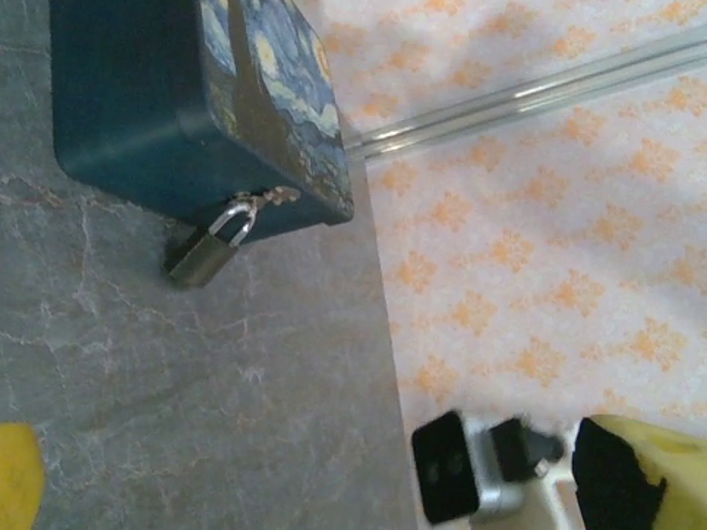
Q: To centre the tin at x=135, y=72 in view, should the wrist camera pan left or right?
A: Left.
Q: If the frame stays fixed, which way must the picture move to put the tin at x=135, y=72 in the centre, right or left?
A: Right.
